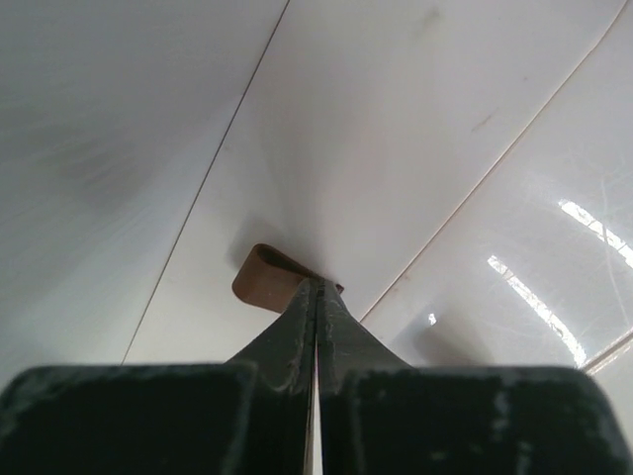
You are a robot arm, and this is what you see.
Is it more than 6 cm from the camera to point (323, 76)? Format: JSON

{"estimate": true}

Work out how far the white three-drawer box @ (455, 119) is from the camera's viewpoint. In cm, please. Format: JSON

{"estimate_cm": 12.5}

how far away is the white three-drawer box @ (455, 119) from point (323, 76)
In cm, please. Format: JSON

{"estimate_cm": 4.1}

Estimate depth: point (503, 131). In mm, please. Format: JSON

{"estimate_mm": 124}

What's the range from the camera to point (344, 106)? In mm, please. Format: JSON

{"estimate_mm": 130}

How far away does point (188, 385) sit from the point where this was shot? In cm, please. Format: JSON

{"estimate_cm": 3.4}

